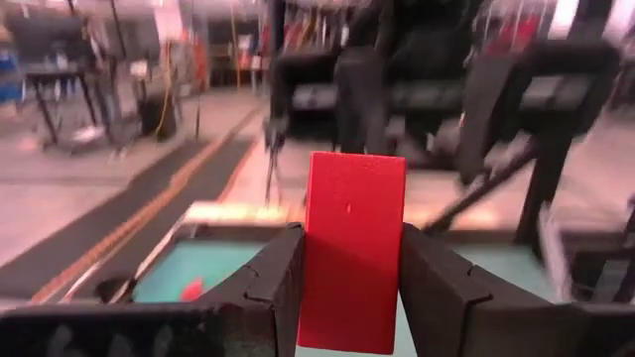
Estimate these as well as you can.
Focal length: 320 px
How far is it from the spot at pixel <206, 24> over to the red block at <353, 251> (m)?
5.68

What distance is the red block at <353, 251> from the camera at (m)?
0.09

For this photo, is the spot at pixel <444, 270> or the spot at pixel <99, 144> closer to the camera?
spot at pixel <444, 270>

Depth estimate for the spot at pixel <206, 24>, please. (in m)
4.91

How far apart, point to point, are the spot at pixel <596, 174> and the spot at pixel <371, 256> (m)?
3.79

